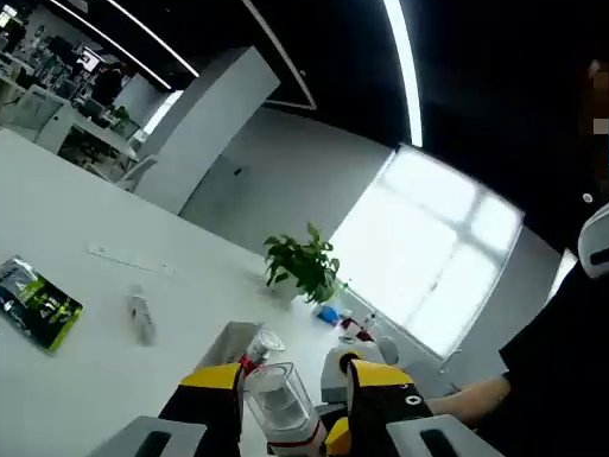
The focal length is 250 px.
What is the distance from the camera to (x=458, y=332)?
1954 mm

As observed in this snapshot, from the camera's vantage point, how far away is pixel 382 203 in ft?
8.934

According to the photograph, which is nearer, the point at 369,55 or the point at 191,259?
the point at 191,259

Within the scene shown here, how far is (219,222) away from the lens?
3413 millimetres

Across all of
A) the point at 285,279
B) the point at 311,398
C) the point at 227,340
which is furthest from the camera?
the point at 285,279

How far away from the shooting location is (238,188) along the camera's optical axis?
3500mm

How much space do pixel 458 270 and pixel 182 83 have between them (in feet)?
20.339

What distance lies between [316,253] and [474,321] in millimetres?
1903

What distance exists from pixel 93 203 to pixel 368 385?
848 millimetres

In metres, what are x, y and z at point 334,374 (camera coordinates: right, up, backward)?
(0.032, -0.149, -0.227)

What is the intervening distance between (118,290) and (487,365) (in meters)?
2.743

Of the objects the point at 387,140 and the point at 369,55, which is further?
the point at 387,140

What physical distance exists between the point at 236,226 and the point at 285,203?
73.6 cm

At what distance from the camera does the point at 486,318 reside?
1837mm

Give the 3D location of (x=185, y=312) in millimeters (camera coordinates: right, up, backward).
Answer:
(-264, -184, -491)

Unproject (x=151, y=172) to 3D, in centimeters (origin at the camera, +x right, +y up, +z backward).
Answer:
(-174.7, 67.9, -246.3)

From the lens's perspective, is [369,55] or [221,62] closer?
[369,55]

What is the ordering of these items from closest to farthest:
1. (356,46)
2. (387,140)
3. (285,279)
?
(285,279), (356,46), (387,140)

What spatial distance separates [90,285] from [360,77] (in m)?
2.995

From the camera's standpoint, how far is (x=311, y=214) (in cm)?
296.0

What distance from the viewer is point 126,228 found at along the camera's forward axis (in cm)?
62.3

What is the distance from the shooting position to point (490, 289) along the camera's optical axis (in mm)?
1931

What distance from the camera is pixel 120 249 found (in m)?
0.501
